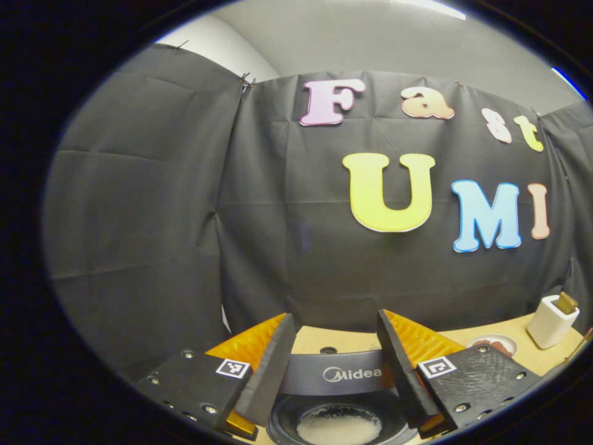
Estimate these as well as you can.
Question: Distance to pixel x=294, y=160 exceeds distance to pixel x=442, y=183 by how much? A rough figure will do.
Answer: Something like 8 inches.

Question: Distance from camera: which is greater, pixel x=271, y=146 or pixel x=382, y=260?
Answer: That's pixel x=271, y=146.

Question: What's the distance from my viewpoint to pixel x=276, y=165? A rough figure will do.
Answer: Maybe 33 inches.

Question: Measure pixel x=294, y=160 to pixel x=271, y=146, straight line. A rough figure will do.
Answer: They're about 6 inches apart.

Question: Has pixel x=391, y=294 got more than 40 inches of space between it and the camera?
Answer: No

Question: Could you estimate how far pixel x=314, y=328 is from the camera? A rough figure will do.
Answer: I'd say 29 inches.

